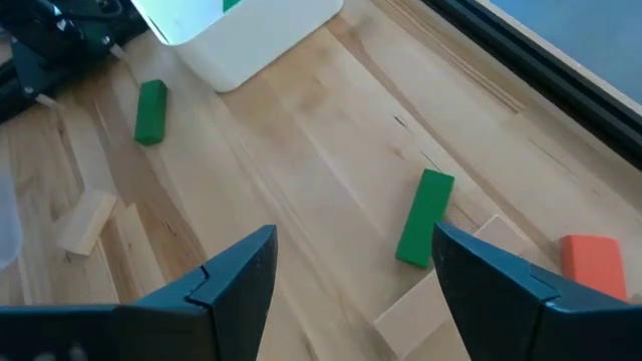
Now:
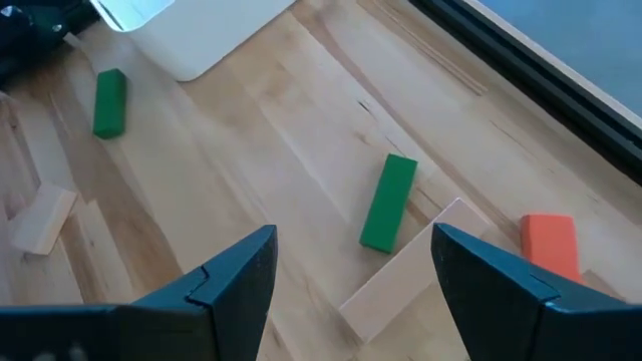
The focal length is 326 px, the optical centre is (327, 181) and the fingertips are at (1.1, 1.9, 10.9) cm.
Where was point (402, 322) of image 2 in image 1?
[438, 339]
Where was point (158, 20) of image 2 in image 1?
[205, 35]
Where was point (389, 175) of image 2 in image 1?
[425, 191]
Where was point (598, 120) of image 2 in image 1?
[637, 135]
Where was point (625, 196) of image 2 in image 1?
out of view
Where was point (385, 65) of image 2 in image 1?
[421, 81]
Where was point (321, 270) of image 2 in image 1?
[355, 283]
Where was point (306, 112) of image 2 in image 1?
[340, 125]
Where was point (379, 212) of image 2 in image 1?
[415, 226]
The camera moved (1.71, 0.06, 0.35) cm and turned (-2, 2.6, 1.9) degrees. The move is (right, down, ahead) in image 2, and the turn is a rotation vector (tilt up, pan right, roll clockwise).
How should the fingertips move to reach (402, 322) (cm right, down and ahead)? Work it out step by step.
In image 1: (438, 339)
Lens distortion: small
Without the rotation = (438, 339) rotated by (2, -2.6, -1.9) degrees = (425, 320)
Parallax in x = 425 - 402 = 23 px
Pixels from centre = 425 - 327 = 98 px
Depth = (focal length * move right - pixels from centre * move ahead) / parallax = (326 * 1.71 - 98 * 0.35) / 23 = (557.46 - 34.3) / 23 = 523.16 / 23 = 22.7 cm
Right of the camera = (x - centre x) * depth / focal length = (402 - 327) * 22.7 / 326 = 5.2 cm
Down from the camera = (y - centre y) * depth / focal length = (322 - 181) * 22.7 / 326 = 9.8 cm
From the fingertips = (right, down, depth) - fingertips = (5.2, 9.8, 22.7) - (1.1, 1.9, 10.9) = (4.1, 7.9, 11.8) cm
Is that point where the fingertips would close? no
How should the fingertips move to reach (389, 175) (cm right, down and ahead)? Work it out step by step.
In image 1: (425, 191)
Lens distortion: small
Without the rotation = (425, 191) rotated by (2, -2.6, -1.9) degrees = (409, 177)
Parallax in x = 409 - 389 = 20 px
Pixels from centre = 409 - 327 = 82 px
Depth = (focal length * move right - pixels from centre * move ahead) / parallax = (326 * 1.71 - 82 * 0.35) / 20 = (557.46 - 28.7) / 20 = 528.76 / 20 = 26.4 cm
Right of the camera = (x - centre x) * depth / focal length = (389 - 327) * 26.4 / 326 = 5.0 cm
Down from the camera = (y - centre y) * depth / focal length = (175 - 181) * 26.4 / 326 = -0.5 cm
From the fingertips = (right, down, depth) - fingertips = (5.0, -0.5, 26.4) - (1.1, 1.9, 10.9) = (3.9, -2.4, 15.5) cm
Is that point where the fingertips would close? no
